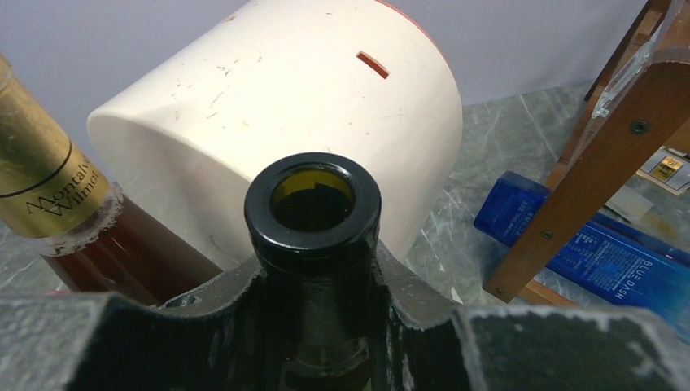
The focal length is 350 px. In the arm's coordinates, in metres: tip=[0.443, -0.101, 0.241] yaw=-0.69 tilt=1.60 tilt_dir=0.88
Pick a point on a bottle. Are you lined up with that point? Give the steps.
Bottle: at (108, 248)
Spot straight below the gripper: (329, 238)
Offset right in the picture ≈ -0.080 m
Offset up in the picture ≈ -0.017 m
Picture right, in the arm's axes = (cos(yaw), sin(yaw)) = (cos(-0.69), sin(-0.69)) = (0.771, -0.637)
Picture up, in the arm's axes = (-sin(yaw), cos(yaw)) = (0.637, 0.771)
Move = offset right × picture right + offset up × picture up = -0.080 × (0.771, -0.637) + (-0.017) × (0.637, 0.771) = (-0.073, 0.038) m
Target = tip + move = (0.443, -0.101) + (-0.073, 0.038) = (0.370, -0.063) m
Distance to move = √((-0.073)² + 0.038²) = 0.082 m
Lined up (within 0.02 m)? 0.082 ≥ 0.02, so no
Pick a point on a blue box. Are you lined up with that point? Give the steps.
Blue box: at (617, 261)
Spot straight below the gripper: (329, 238)
Offset right in the picture ≈ 0.245 m
Offset up in the picture ≈ 0.077 m, ignoring height (the point only appears below the landing spot because of the viewpoint)
Picture right, in the arm's axes = (cos(yaw), sin(yaw)) = (cos(-0.69), sin(-0.69)) = (0.771, -0.637)
Picture up, in the arm's axes = (-sin(yaw), cos(yaw)) = (0.637, 0.771)
Move = offset right × picture right + offset up × picture up = 0.245 × (0.771, -0.637) + 0.077 × (0.637, 0.771) = (0.238, -0.097) m
Target = tip + move = (0.443, -0.101) + (0.238, -0.097) = (0.681, -0.198) m
Distance to move = √(0.238² + (-0.097)²) = 0.257 m
Lined up (within 0.02 m)? 0.257 ≥ 0.02, so no
